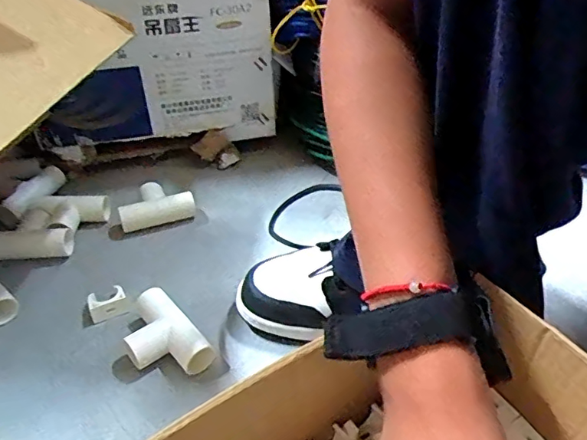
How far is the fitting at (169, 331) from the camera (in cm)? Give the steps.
Opposite edges: (137, 298), (203, 371)
Physical span ~ 8.5 cm
Apparent span = sqrt((203 - 137)**2 + (371 - 298)**2) = 98 px
Focal length ~ 510 px
Distance = focal length * physical span / apparent span = 510 * 8.5 / 98 = 44.2 cm
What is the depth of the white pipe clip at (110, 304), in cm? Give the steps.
Opposite edges: (88, 311), (126, 297)
Physical span ~ 3.8 cm
Apparent span = sqrt((126 - 88)**2 + (311 - 297)**2) = 40 px
Distance = focal length * physical span / apparent span = 510 * 3.8 / 40 = 48.5 cm
